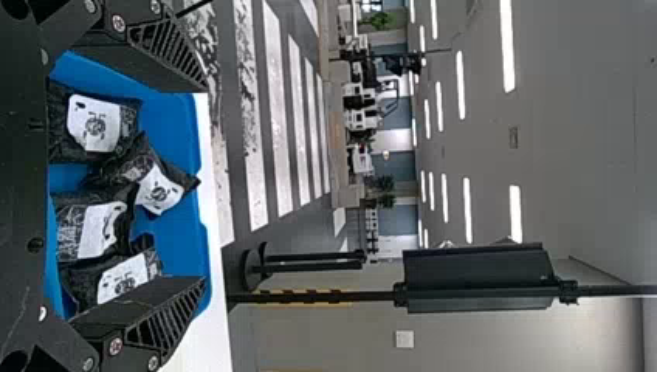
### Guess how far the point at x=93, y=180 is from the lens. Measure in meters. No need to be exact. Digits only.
0.4

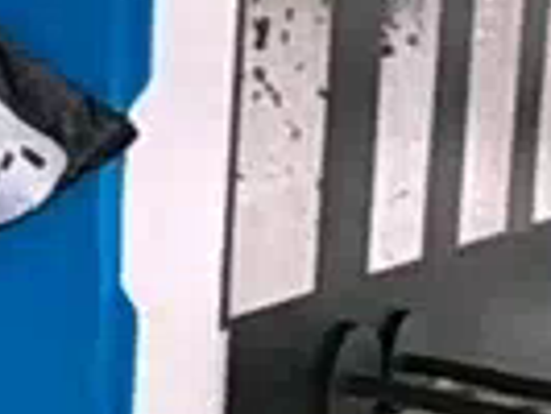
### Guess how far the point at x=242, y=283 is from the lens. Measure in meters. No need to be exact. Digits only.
2.1

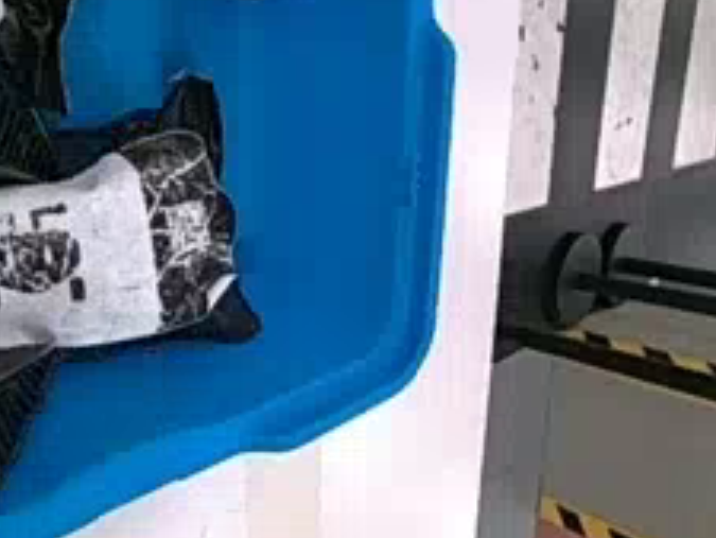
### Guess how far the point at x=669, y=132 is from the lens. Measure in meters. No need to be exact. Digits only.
2.9

